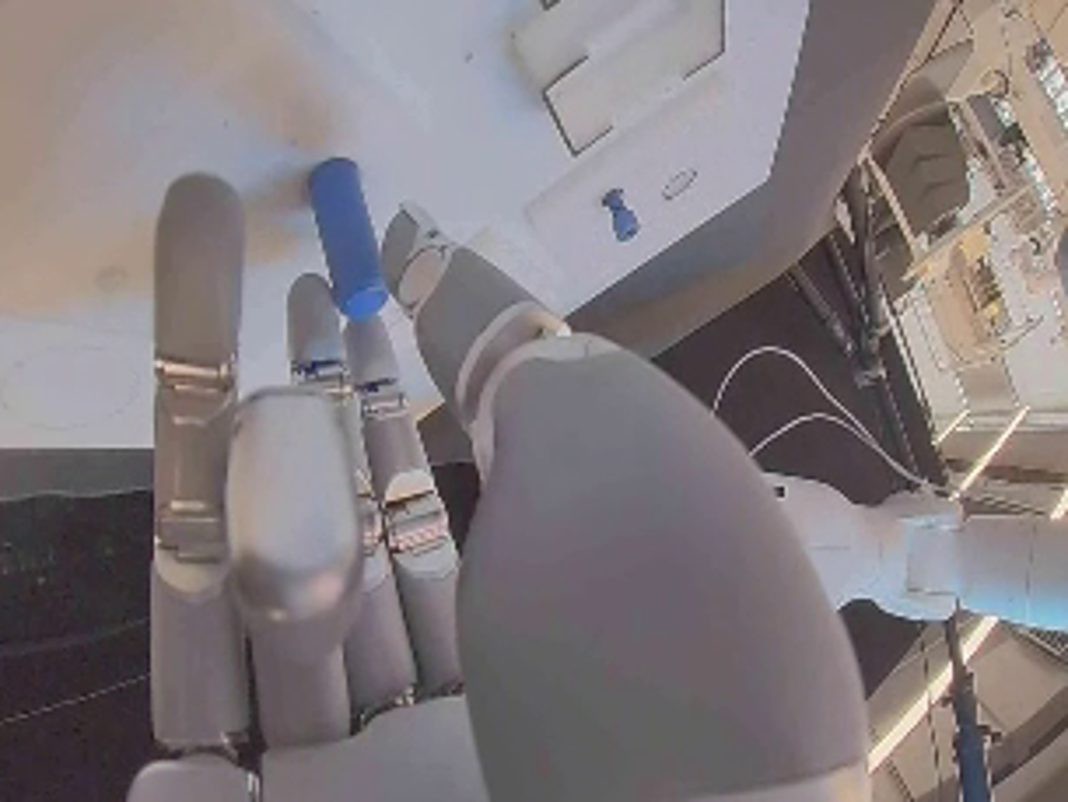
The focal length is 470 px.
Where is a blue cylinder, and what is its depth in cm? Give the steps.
Pixel: (337, 201)
Edges: (329, 163), (366, 316)
Size in pixels = sqrt((366 - 329)**2 + (316 - 163)**2) = 157 px
True size ~ 4.4 cm
Depth = focal length * true size / size in pixels = 470 * 4.4 / 157 = 13.2 cm
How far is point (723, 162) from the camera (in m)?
0.26
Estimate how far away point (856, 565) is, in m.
0.34
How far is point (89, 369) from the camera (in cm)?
15.3
